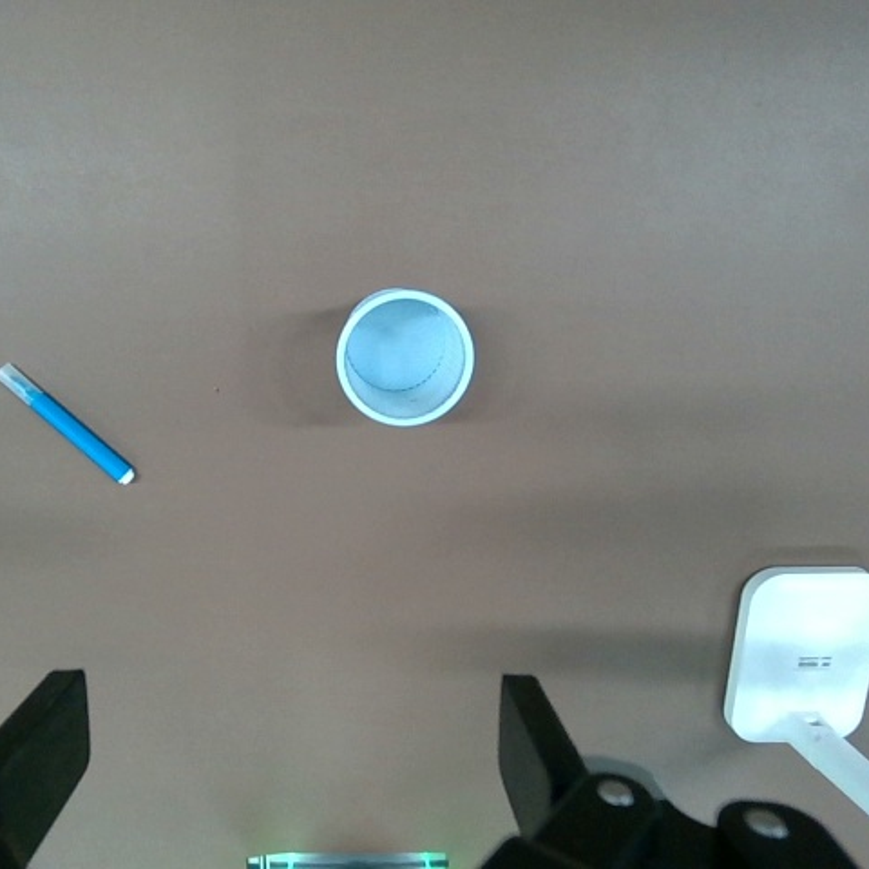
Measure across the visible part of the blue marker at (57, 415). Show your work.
Physical size ≈ 13.5 cm
Edges: (0, 367), (131, 479)
Size in pixels = √((131 − 0)² + (479 − 367)²) = 172 px
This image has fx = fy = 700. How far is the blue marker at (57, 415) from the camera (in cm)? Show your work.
Depth = focal length × physical size ÷ size in pixels = 700 × 13.5 ÷ 172 = 54.9 cm
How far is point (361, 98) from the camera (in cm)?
50.9
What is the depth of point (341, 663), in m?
0.626
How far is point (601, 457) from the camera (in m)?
0.580
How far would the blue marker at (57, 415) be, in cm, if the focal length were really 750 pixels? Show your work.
Depth = focal length × physical size ÷ size in pixels = 750 × 13.5 ÷ 172 = 58.9 cm
